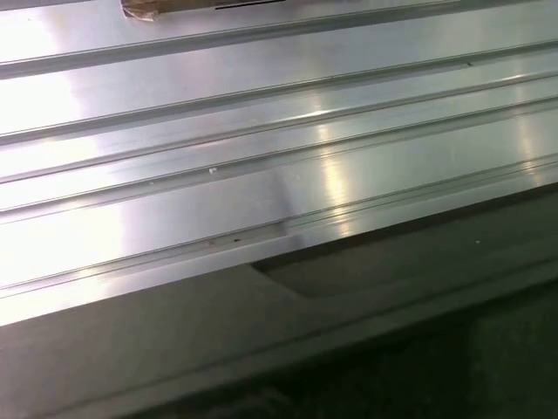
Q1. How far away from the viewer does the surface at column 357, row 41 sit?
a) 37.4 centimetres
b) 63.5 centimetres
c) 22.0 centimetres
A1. c)

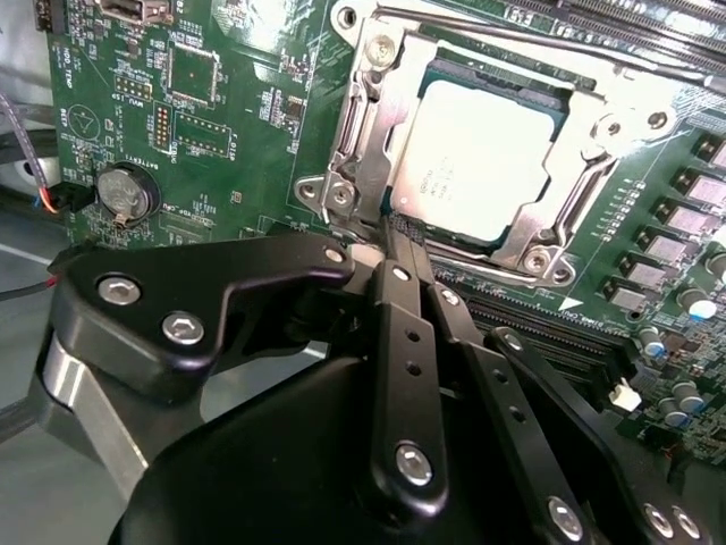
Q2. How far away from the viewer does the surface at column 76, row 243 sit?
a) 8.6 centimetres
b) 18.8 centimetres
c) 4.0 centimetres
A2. b)

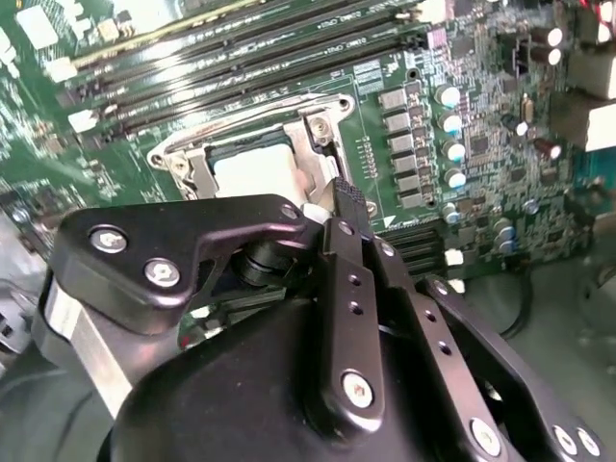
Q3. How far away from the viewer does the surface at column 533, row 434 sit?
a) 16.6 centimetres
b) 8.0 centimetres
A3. b)

